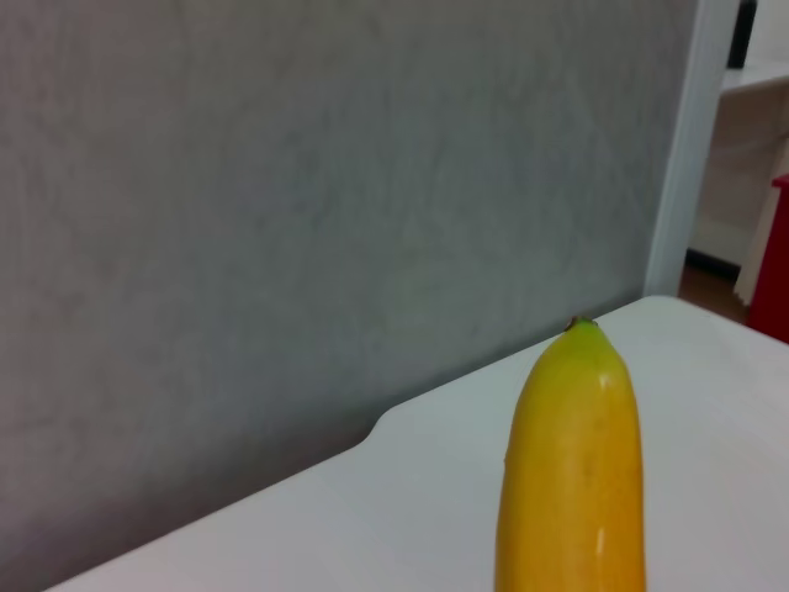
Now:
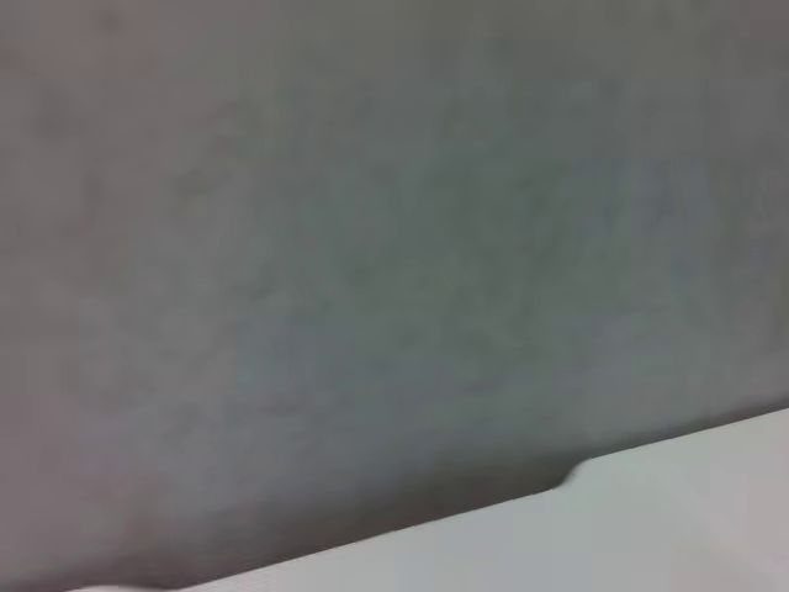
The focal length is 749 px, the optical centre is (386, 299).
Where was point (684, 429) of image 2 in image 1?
[483, 361]
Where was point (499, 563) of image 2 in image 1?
[296, 538]
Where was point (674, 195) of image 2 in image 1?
[442, 139]
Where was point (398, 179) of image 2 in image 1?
[127, 157]
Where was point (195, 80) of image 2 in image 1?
out of view
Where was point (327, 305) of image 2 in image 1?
[66, 305]
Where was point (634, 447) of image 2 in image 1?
[436, 386]
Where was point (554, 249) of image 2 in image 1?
[323, 210]
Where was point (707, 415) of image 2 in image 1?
[502, 344]
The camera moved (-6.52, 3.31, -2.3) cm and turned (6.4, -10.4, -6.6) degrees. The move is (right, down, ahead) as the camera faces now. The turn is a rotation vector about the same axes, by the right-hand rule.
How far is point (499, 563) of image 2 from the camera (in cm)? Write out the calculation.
Same point in image 1: (296, 538)
Lens distortion: small
Without the rotation = (296, 538) rotated by (-6.4, 10.4, 6.6) degrees = (399, 627)
Parallax in x = 399 - 499 = -100 px
Pixels from centre = 399 - 386 = 13 px
Depth = (focal length * move right - pixels from centre * move ahead) / parallax = (749 * (-6.52) - 13 * (-2.3)) / (-100) = (-4883.48 - (-29.9)) / (-100) = -4853.58 / (-100) = 48.5 cm
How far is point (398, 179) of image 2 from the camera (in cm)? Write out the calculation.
Same point in image 1: (127, 157)
Lens distortion: small
Without the rotation = (127, 157) rotated by (-6.4, 10.4, 6.6) degrees = (286, 227)
Parallax in x = 286 - 398 = -112 px
Pixels from centre = 286 - 386 = -100 px
Depth = (focal length * move right - pixels from centre * move ahead) / parallax = (749 * (-6.52) - (-100) * (-2.3)) / (-112) = (-4883.48 - 230) / (-112) = -5113.48 / (-112) = 45.7 cm
